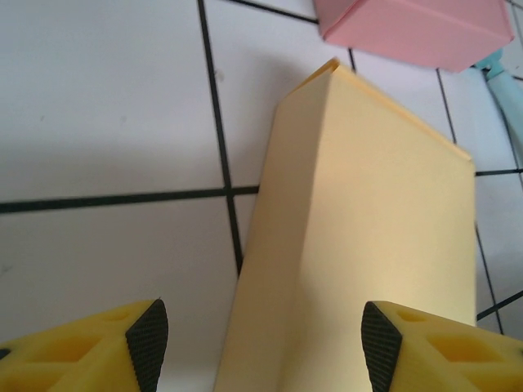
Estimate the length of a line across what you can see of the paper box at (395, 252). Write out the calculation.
True size ≈ 11.1 cm
Opposite edges: (251, 220), (475, 270)
Size in pixels = √((475 - 251)² + (270 - 220)²) = 230 px
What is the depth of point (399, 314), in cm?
8.1
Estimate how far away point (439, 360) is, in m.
0.060
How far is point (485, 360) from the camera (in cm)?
6.4
